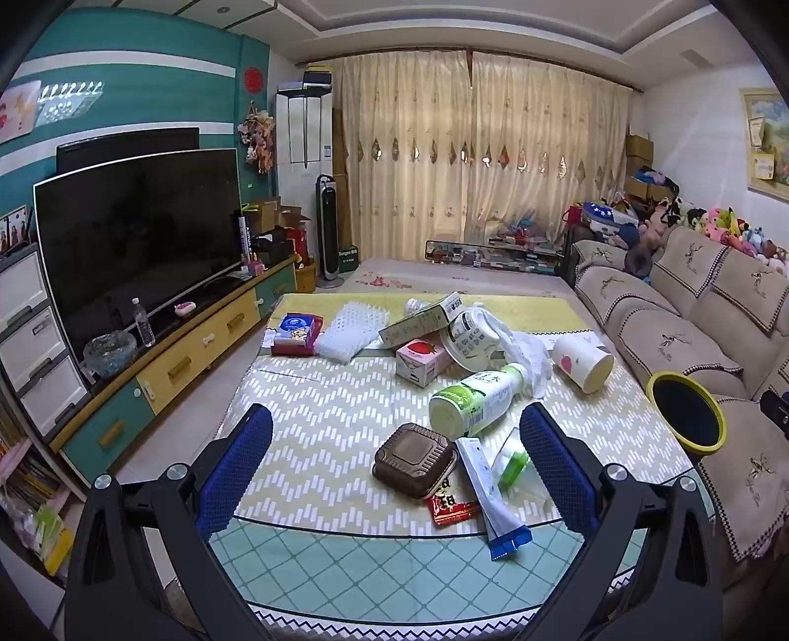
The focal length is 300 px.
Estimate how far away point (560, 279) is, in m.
2.392
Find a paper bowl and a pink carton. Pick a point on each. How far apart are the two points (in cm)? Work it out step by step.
Paper bowl: pixel (471, 340), depth: about 41.1 cm
Pink carton: pixel (422, 361), depth: about 39.9 cm
Offset in the image plane: about 7.5 cm
Depth offset = 41.1 - 39.9 = 1.2 cm
Total distance = sqrt(offset in the image plane^2 + depth offset^2) = sqrt(7.5^2 + 1.2^2) = 7.6 cm
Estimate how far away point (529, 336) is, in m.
0.453
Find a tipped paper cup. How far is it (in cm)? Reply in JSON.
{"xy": [582, 364], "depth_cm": 37.4}
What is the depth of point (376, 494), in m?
0.268
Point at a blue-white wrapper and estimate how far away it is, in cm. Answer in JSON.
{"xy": [488, 493], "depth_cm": 23.4}
